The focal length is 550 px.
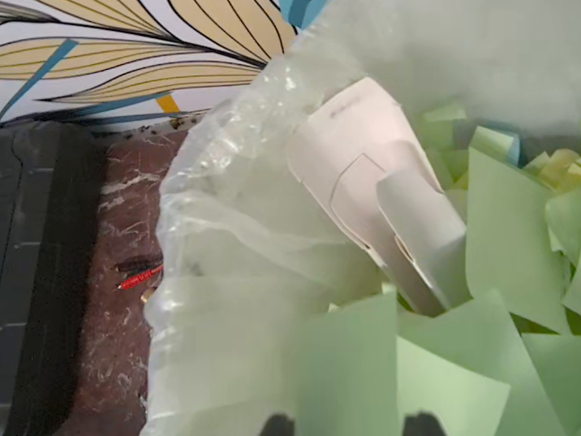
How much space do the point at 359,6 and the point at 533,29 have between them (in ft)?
0.221

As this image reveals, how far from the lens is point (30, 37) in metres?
0.472

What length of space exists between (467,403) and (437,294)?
4.4cm

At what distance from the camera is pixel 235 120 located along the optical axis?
0.187 meters

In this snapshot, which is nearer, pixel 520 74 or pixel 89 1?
pixel 520 74

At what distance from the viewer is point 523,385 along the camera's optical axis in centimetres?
19.4

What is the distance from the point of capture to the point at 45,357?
1.788 feet

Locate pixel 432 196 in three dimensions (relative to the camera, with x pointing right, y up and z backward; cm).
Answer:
(5.7, 0.9, -21.4)

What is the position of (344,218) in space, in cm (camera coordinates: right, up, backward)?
(2.2, 0.1, -21.6)

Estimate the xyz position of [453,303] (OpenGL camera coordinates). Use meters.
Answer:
(0.065, -0.030, -0.214)

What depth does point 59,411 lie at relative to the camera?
56.3 centimetres

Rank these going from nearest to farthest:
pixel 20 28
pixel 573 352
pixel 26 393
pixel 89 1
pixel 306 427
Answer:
pixel 306 427, pixel 573 352, pixel 89 1, pixel 20 28, pixel 26 393

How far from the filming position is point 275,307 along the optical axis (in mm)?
213

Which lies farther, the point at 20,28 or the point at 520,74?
the point at 20,28

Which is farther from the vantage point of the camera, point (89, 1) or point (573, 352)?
point (89, 1)

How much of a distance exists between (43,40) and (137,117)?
0.487 feet

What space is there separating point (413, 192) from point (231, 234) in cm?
7.1

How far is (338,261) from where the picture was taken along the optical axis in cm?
22.9

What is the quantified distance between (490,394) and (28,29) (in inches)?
17.45

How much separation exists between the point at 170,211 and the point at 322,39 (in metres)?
0.075

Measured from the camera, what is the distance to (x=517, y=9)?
0.588 feet

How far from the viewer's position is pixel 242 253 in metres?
0.200

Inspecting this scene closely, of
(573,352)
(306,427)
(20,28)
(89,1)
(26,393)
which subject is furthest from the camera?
(26,393)
